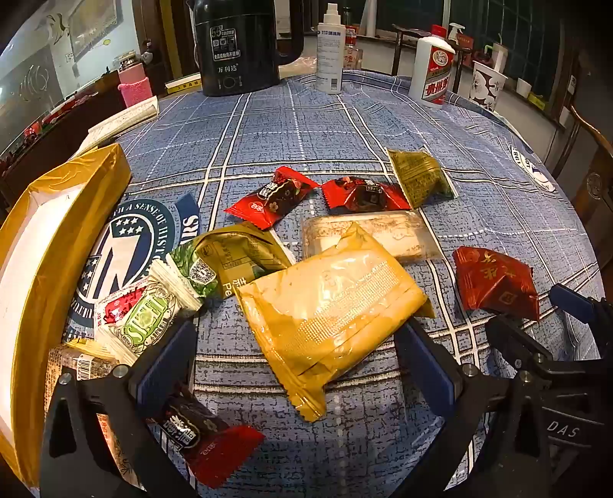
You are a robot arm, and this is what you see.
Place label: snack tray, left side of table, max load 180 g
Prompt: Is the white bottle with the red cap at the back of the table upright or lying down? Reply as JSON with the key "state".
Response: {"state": "upright"}

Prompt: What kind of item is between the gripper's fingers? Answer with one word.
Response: Packet

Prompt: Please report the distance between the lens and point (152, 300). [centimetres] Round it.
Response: ~9 cm.

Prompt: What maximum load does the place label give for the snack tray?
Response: 180 g

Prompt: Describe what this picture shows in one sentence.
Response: A robot gripper reaches over a table with a blue denim-patterned cover, where wrapped snacks are scattered in front of a black jug and some bottles.

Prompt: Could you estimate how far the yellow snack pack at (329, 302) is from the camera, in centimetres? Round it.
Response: ~9 cm.

